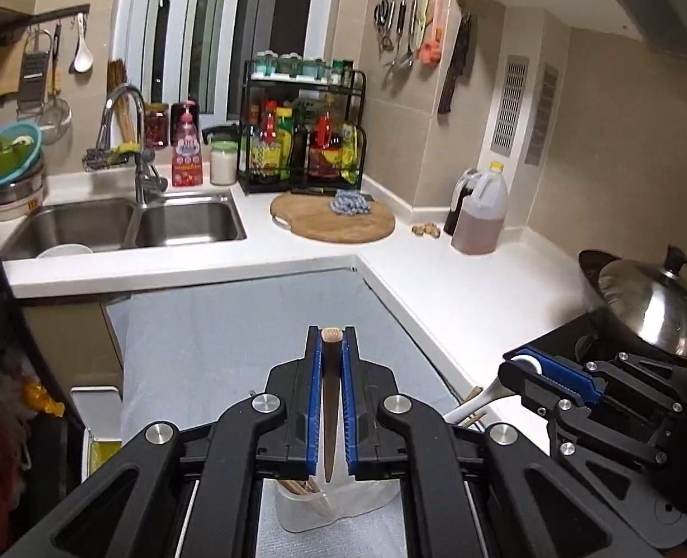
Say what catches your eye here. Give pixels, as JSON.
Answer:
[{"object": "chopstick", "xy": [331, 390]}]

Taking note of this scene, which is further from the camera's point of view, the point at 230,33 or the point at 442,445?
the point at 230,33

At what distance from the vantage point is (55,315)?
55.2 cm

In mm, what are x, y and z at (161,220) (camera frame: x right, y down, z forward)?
(-547, -169, 917)

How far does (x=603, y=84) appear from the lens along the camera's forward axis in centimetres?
60.9

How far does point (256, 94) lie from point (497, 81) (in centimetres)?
74.2

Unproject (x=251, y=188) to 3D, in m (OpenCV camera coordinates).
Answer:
(-0.288, -0.281, 1.020)

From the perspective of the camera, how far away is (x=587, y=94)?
667mm

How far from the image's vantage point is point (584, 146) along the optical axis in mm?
725

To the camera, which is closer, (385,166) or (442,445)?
(442,445)

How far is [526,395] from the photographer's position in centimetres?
15.1

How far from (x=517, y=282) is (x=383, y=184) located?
1.702 ft

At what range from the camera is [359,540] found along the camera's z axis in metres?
0.317

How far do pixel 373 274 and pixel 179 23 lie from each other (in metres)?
1.063

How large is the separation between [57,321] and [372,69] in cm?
117.2

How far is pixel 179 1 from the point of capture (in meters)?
0.782

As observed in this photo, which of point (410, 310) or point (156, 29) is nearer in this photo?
point (410, 310)

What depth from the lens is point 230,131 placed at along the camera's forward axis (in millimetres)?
1061
